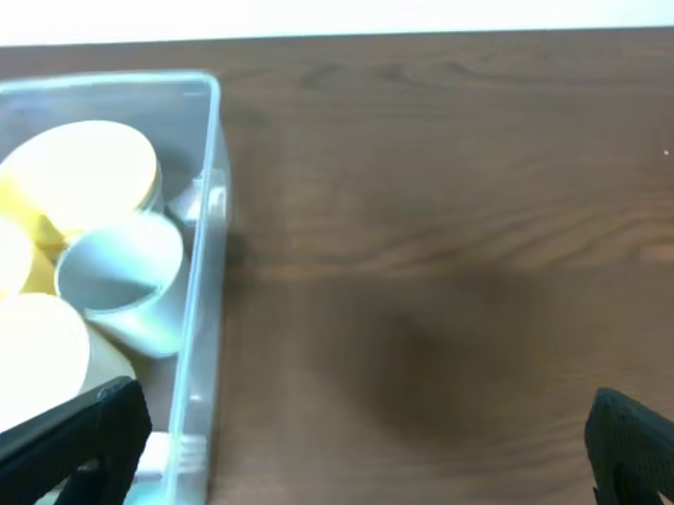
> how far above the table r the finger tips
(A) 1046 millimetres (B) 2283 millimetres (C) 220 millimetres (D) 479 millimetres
(C) 220 millimetres
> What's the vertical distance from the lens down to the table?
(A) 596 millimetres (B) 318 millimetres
(B) 318 millimetres
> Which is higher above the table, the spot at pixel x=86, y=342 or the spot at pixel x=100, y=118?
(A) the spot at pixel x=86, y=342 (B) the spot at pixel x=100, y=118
(A) the spot at pixel x=86, y=342
